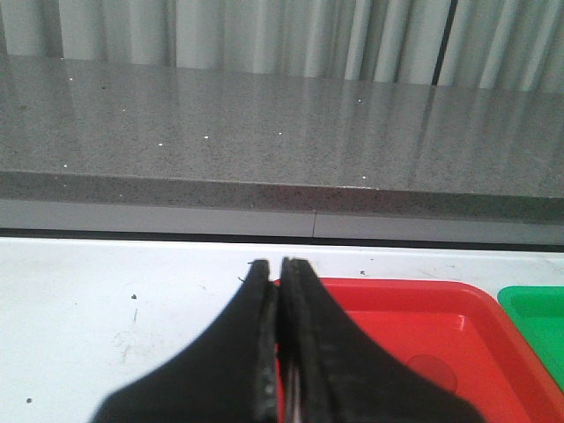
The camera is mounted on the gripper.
What is the distance between the point at (219, 339) and the point at (35, 194), measured point to point in inches? Number only. Answer: 22.3
Camera-to-point at (234, 29) range in inches? Number only. Answer: 44.4
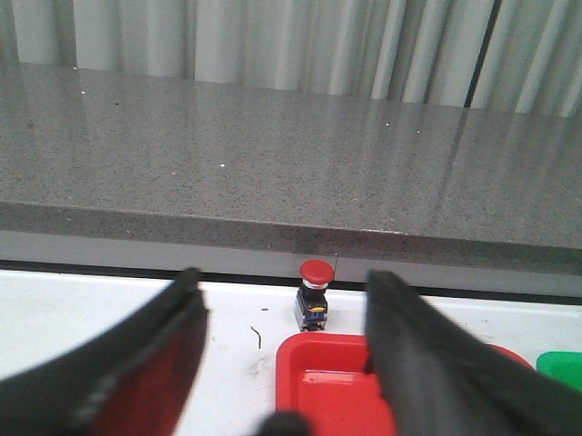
What is the distance between the point at (522, 108) and the point at (285, 128), measured point to point in inches? Number only. Answer: 27.0
Camera-to-point at (285, 128) range in inches? Number only. Answer: 33.7
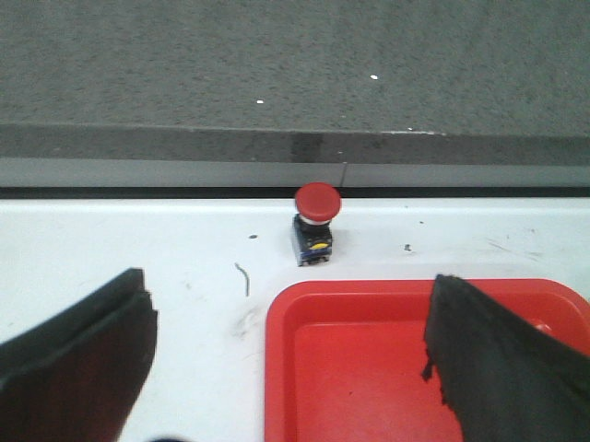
What is the distance between the point at (501, 221) and the point at (189, 413), measured point to point in inches? Number only. Answer: 13.4
Camera-to-point at (48, 315) range in inches? Number only. Answer: 14.6
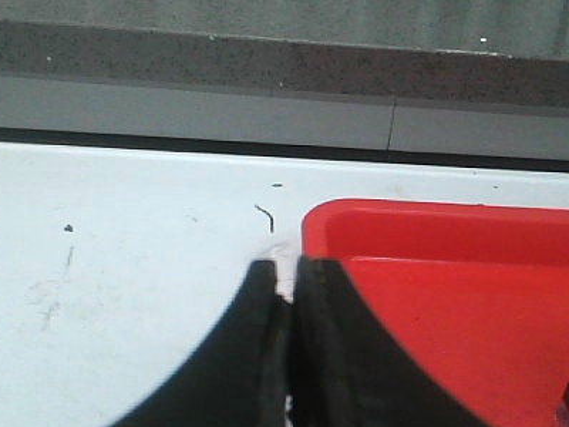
What is the distance between the point at (148, 313) and the point at (350, 322), measured point to point in inches? Number only. Answer: 11.8
Camera-to-point at (270, 217) range in inches? Number only. Answer: 18.5
